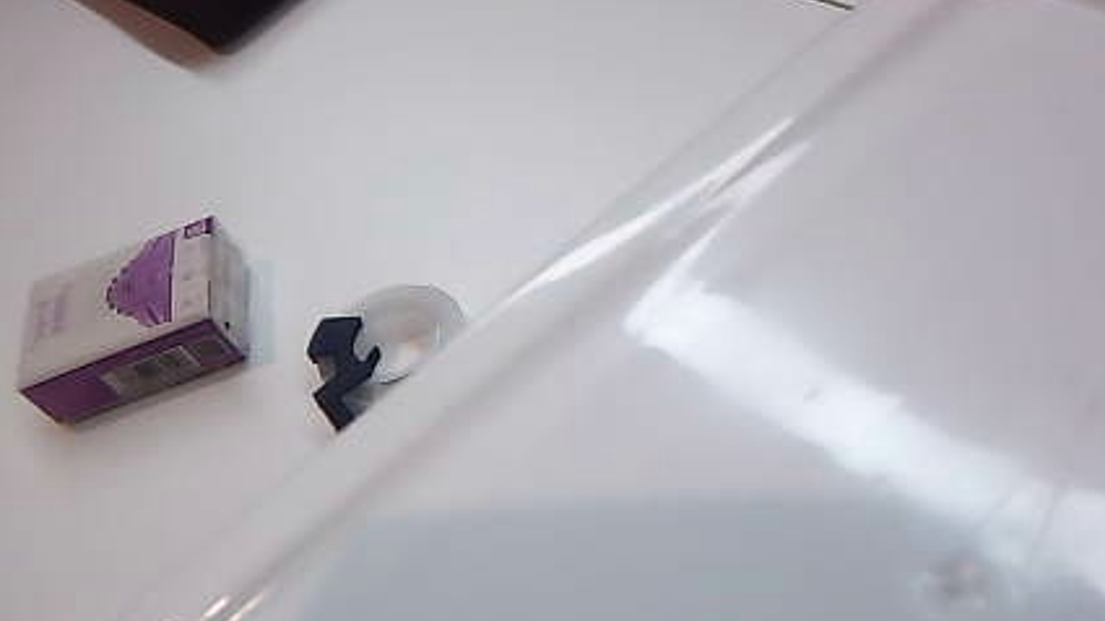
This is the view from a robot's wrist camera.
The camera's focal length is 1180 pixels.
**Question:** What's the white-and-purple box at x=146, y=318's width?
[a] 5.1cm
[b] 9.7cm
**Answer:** a

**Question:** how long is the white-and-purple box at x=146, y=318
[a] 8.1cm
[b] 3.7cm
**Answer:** a

